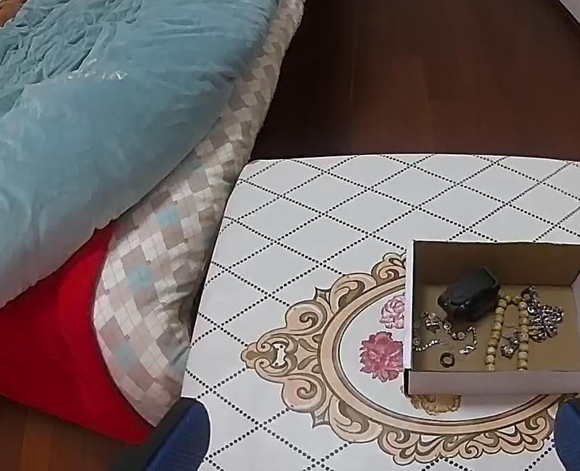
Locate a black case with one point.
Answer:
(469, 296)

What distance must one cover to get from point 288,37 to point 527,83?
0.905 metres

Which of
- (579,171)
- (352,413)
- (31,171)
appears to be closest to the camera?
(352,413)

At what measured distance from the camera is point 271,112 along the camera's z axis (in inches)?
53.37

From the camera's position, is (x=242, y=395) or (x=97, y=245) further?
(x=97, y=245)

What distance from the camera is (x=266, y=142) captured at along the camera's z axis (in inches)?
50.04

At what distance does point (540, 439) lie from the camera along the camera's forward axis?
28.0cm

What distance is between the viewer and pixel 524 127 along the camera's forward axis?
110.4cm

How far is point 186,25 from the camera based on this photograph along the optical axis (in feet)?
1.851

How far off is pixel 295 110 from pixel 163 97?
892 millimetres

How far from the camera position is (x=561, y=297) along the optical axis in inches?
13.70

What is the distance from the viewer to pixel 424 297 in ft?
1.262

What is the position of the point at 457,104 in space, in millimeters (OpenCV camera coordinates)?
(510, -427, 1213)

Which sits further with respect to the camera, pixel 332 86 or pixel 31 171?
pixel 332 86

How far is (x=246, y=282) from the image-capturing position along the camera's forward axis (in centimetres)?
44.7

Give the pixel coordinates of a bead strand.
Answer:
[496,334]

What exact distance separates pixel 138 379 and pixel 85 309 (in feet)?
0.316

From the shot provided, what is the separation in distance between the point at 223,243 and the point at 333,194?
5.52 inches

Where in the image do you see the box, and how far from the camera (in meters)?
(513, 382), 0.281 meters

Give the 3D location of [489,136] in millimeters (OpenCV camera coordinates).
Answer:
(566, -301, 1104)
